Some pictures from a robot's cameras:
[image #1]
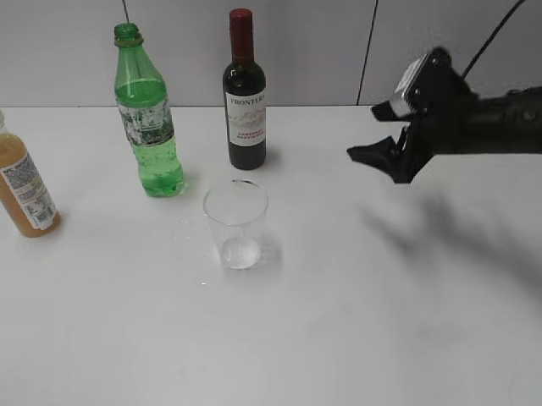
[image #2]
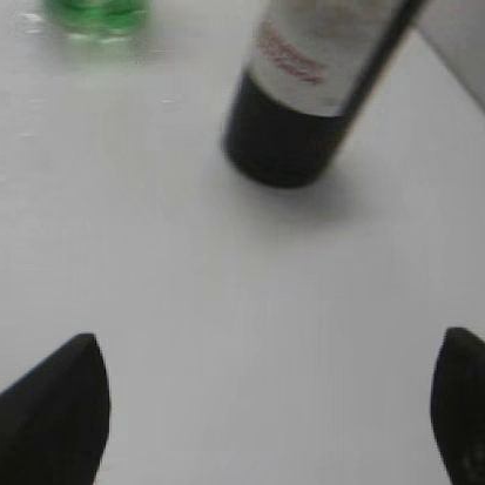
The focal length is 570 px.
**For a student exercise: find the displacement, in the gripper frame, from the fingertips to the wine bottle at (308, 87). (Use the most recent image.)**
Right by 0.7 inches, up by 1.5 inches and forward by 6.2 inches.

